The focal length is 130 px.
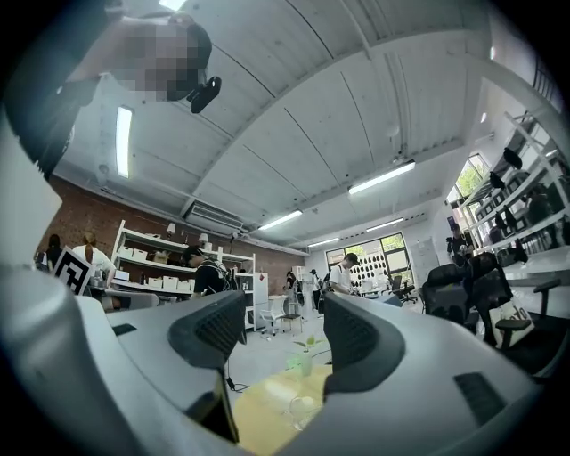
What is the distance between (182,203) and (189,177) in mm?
1055

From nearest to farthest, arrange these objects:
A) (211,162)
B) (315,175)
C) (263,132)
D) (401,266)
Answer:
(263,132)
(211,162)
(315,175)
(401,266)

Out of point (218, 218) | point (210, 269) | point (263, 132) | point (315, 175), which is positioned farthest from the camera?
point (218, 218)

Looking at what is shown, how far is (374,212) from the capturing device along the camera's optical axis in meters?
3.771

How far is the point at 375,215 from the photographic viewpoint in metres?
3.800

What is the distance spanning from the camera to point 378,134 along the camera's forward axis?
1552 millimetres

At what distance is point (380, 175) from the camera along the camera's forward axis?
186.8 cm

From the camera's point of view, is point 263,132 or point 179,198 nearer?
point 263,132

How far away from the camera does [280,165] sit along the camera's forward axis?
2.145 meters

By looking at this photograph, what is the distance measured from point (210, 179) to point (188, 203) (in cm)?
82.0

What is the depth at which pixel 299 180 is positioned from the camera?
2512 millimetres

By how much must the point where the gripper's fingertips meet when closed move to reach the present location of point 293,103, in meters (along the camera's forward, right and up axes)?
(1.146, 0.110, 1.477)

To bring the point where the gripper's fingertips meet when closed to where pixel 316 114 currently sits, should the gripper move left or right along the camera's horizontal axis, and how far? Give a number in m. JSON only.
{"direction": "right", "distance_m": 0.406}

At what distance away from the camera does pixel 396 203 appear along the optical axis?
3315mm

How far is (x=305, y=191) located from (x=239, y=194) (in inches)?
56.90

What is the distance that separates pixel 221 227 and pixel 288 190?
2095 mm

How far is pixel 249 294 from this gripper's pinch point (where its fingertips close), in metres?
3.839

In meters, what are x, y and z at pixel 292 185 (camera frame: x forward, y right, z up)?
(2.643, 0.160, 0.807)

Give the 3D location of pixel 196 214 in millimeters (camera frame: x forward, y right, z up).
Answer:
(2717, -1987, 261)

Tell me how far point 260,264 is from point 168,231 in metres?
3.164

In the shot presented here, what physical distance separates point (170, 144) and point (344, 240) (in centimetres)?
654.9

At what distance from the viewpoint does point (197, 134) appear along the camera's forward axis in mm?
1467

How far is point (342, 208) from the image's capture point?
11.567 feet

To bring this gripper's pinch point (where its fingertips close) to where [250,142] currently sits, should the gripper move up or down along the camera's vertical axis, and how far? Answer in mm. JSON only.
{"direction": "up", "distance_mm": 1239}

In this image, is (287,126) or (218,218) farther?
(218,218)

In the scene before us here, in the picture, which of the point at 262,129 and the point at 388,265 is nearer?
the point at 262,129

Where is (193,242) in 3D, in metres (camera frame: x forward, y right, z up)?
(3.140, -2.389, -0.446)
